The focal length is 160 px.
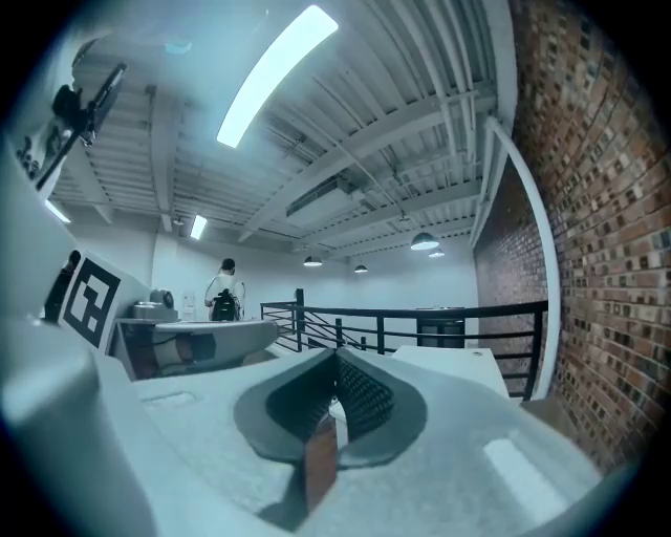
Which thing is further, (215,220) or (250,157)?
(215,220)

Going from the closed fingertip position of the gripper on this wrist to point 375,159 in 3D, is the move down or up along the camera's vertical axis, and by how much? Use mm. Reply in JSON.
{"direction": "up", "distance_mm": 1677}

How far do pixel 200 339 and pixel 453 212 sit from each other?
16.439ft

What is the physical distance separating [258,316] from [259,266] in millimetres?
1500

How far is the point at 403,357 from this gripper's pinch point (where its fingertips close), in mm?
1021

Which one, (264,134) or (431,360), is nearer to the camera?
(431,360)

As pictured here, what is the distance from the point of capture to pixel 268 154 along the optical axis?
5.901 ft

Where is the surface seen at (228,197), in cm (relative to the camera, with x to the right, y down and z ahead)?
(-215.4, -142.7, 259.5)

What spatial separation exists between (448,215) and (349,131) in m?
3.681

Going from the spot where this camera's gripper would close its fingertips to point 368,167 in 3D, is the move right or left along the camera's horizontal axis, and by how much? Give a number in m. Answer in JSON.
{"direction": "right", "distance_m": 0.489}

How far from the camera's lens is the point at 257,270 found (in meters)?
4.532

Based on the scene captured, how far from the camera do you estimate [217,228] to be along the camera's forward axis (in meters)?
3.713

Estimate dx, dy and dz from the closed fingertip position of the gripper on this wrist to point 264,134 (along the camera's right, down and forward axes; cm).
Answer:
(-87.5, -169.8, 136.6)

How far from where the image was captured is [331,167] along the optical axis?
1767mm

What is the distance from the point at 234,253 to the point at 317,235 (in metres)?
2.494

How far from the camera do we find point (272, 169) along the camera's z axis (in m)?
2.087

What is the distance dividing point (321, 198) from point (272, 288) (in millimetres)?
3456

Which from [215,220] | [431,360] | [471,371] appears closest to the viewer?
[471,371]

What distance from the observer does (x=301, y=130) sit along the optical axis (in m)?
1.487

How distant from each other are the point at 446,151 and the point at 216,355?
8.726ft

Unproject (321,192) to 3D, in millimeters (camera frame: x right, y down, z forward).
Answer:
(-263, -1281, 2447)

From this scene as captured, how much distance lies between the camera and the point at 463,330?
16.484ft

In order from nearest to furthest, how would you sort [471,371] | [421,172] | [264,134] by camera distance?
[471,371]
[264,134]
[421,172]

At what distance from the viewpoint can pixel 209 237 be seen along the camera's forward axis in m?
3.530

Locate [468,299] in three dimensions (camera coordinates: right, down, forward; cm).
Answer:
(474.7, 106.9, 473.4)

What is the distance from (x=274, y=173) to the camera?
7.189ft

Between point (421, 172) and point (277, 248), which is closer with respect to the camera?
point (421, 172)
